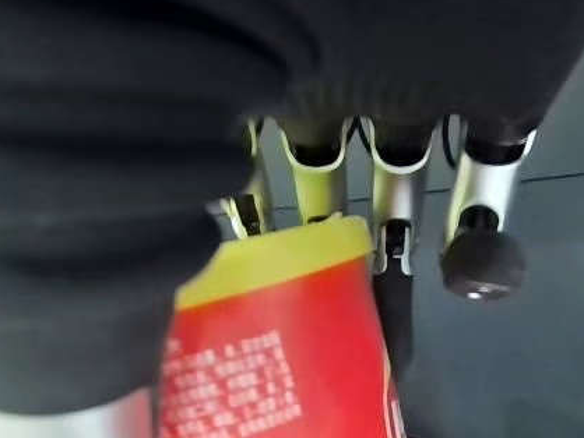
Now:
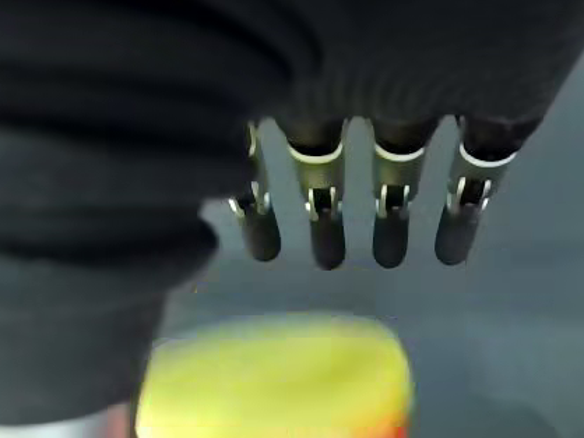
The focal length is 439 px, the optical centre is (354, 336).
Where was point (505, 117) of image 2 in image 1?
on the gripper
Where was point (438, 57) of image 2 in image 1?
on the gripper
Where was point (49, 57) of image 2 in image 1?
on the gripper
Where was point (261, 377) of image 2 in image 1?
moved
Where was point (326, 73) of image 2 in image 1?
on the gripper
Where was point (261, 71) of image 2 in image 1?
on the gripper
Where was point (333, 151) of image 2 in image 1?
on the gripper
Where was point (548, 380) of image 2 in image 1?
out of view
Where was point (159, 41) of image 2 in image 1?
on the gripper
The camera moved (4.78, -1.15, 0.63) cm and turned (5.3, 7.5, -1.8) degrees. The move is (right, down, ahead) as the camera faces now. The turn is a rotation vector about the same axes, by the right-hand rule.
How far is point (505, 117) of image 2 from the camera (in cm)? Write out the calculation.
In image 1: it moves with the camera, so can't triangulate
Depth by eye ≈ 7.5 cm
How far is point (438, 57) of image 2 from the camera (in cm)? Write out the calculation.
In image 1: it moves with the camera, so can't triangulate
Depth by eye ≈ 5.9 cm
